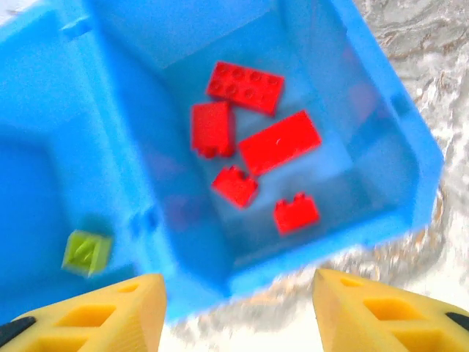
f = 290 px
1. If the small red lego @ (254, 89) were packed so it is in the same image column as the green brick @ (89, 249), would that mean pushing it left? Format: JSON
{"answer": "yes"}
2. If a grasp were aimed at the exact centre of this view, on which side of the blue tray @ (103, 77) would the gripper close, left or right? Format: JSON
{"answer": "right"}
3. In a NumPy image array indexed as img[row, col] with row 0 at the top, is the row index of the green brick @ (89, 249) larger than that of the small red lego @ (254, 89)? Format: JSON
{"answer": "yes"}
